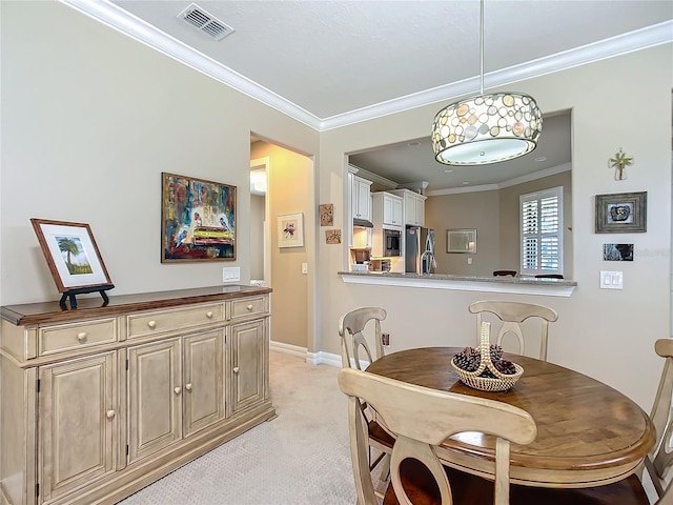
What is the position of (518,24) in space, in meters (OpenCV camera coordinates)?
(1.23, -1.54, 2.21)

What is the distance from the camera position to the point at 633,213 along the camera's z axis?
7.63ft

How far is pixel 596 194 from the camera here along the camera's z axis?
246 centimetres

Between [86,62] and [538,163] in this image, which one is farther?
[538,163]

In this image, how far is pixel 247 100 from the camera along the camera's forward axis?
3035 millimetres

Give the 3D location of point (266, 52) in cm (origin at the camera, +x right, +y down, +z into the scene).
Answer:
(-54, -154, 252)

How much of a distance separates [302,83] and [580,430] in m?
3.09

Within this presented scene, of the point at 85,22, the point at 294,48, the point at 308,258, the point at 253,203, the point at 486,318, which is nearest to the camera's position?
the point at 85,22

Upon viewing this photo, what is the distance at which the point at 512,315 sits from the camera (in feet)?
7.13

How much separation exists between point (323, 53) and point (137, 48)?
1.31 m

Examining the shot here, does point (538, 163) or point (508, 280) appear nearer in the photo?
point (508, 280)

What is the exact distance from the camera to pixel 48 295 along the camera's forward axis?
184cm

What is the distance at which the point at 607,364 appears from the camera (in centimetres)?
244

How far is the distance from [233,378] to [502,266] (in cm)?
613

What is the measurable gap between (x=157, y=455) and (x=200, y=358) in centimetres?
56

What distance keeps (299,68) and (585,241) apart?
267 centimetres

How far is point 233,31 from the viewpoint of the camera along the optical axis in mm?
2279

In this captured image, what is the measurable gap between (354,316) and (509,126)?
1.26m

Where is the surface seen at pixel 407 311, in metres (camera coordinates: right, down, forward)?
(0.73, 0.61, 3.38)

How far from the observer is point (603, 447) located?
0.98 m

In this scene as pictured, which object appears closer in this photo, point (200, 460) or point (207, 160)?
point (200, 460)

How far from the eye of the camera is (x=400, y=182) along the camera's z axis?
6801 millimetres

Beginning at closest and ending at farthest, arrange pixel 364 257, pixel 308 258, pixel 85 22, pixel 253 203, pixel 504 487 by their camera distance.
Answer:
pixel 504 487 → pixel 85 22 → pixel 308 258 → pixel 364 257 → pixel 253 203
